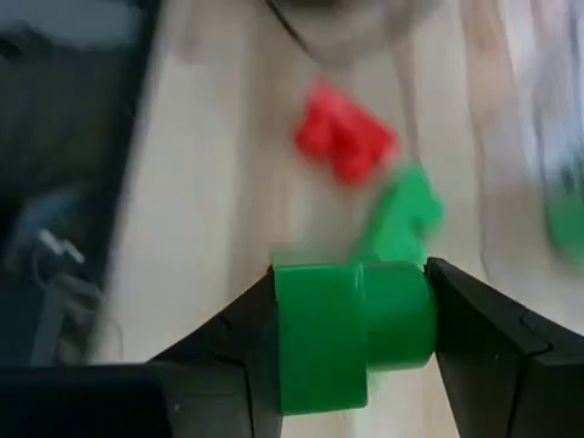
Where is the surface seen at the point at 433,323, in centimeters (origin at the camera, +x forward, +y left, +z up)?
(8.8, -3.2, -2.4)

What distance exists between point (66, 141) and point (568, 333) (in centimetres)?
27.4

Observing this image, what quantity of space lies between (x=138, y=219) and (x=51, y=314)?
0.076 meters

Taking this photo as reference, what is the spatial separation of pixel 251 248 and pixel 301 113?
102mm

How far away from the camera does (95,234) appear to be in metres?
0.239

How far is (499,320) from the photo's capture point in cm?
6.7

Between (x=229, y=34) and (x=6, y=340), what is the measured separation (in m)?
0.229

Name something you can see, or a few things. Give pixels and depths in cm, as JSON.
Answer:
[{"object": "green brick", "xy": [349, 326], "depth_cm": 8.4}]

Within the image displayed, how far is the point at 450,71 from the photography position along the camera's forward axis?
0.303 meters

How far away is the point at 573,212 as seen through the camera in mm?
237

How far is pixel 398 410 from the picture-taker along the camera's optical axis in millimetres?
236

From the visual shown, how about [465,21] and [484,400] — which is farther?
[465,21]

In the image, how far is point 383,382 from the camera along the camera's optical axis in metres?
0.239

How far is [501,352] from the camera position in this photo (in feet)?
0.203

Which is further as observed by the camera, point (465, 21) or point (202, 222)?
point (465, 21)

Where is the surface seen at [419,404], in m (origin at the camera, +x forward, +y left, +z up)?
(0.238, -0.079, -0.114)

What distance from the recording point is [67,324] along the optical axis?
196 millimetres
